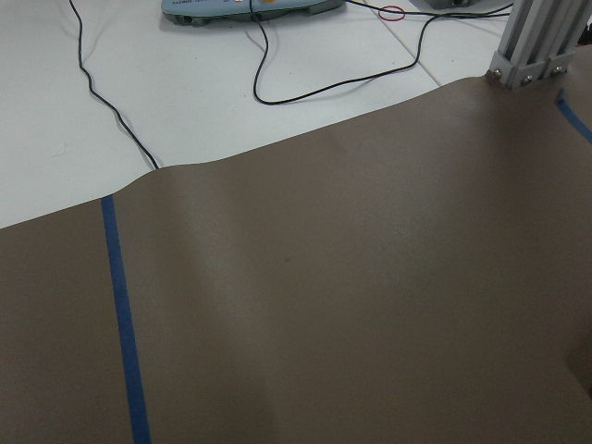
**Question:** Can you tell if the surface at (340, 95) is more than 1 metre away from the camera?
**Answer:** No

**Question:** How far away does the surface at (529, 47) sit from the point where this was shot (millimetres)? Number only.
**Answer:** 358

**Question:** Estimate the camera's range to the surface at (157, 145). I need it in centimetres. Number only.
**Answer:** 54.0

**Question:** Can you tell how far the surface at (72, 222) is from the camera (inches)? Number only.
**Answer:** 13.7

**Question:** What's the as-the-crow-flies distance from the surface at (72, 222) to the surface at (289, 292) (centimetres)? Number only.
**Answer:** 18.9

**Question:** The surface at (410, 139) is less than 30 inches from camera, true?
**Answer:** Yes

